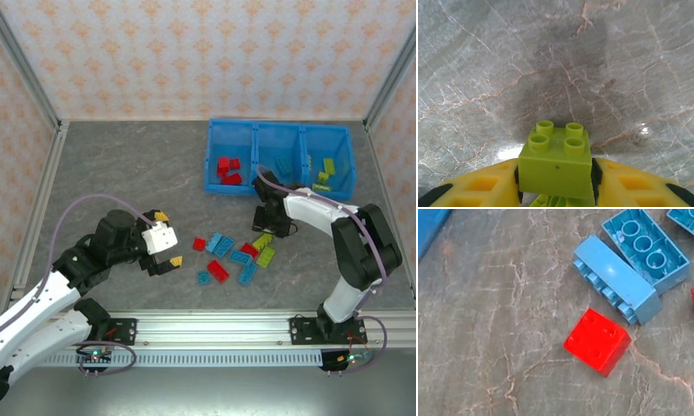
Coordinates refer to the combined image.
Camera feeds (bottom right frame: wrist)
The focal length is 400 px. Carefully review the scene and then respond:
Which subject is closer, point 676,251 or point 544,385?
point 676,251

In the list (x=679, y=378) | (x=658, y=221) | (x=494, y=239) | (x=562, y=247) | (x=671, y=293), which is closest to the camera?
(x=679, y=378)

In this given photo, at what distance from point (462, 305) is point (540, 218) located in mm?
98

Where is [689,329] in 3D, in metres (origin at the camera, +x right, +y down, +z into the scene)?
(0.088, 0.010, 0.266)

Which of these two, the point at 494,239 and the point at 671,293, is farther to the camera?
the point at 494,239

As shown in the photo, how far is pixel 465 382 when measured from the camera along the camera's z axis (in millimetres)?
309

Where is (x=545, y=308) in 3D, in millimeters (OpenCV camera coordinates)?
(-8, -4, 308)

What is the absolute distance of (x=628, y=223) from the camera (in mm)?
286

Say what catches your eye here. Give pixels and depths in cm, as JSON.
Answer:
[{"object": "small red square", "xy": [596, 342], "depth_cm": 26.5}]

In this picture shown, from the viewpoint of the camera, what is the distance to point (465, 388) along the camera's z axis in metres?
0.31

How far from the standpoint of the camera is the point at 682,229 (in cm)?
29.3

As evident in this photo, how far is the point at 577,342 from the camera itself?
269mm

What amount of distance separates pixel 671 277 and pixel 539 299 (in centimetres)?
10.2

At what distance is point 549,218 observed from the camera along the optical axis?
338mm

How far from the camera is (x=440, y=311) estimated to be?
34.1cm

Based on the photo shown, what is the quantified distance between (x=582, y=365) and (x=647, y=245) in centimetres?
9.5

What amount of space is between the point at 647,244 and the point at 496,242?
5.29 inches

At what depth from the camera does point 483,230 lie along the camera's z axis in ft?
1.18
